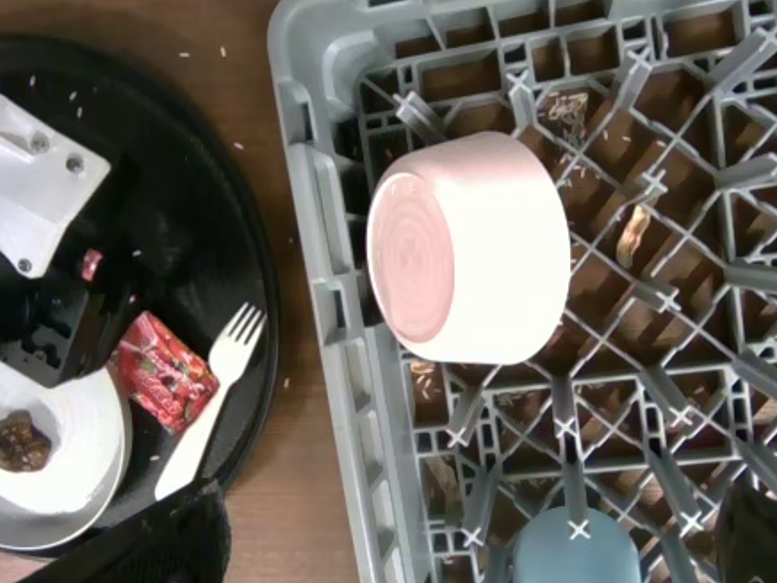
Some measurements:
Input: Left or right: which lateral move takes the gripper toward the fork at pixel 237,339?
Output: left
Input: Based on the image, should the gripper go right or left to line up with the red wrapper at pixel 170,382?
Output: left
Input: Quick check: if the gripper pushes 20 inches straight ahead, do the fingertips stop short of the red wrapper at pixel 170,382?
Output: no
